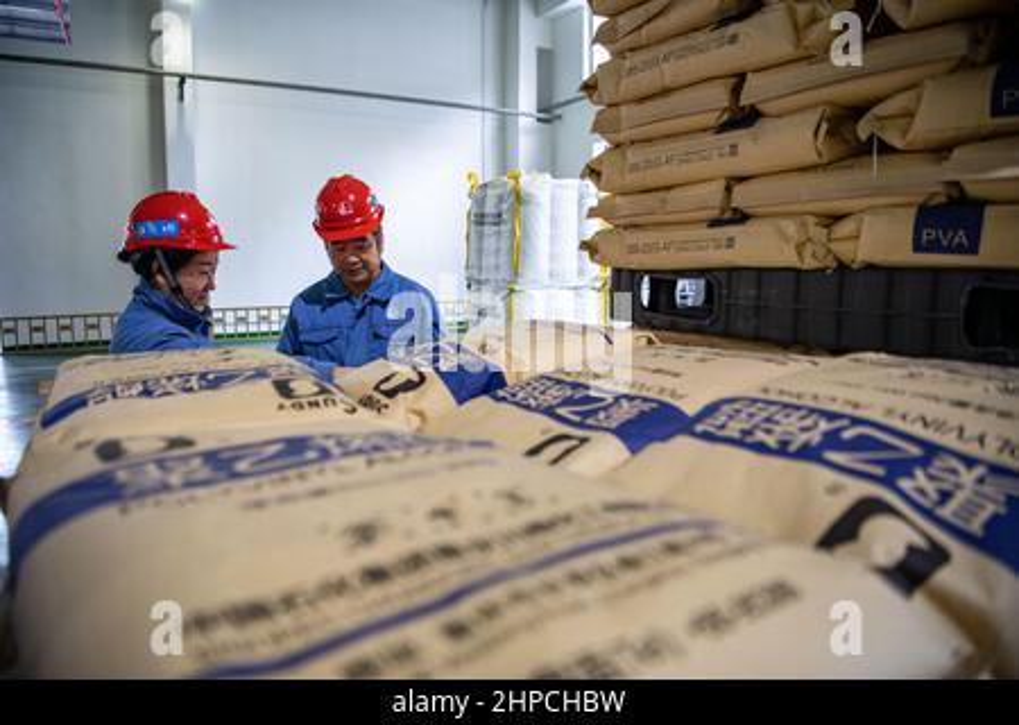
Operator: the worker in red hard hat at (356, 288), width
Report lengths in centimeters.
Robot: Probably around 39.3 centimeters.
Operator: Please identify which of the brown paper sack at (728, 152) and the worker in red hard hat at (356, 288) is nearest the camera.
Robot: That would be the brown paper sack.
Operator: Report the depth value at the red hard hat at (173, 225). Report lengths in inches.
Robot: 103.3 inches.
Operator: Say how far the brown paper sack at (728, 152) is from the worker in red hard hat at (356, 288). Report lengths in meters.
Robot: 1.426 meters or so.
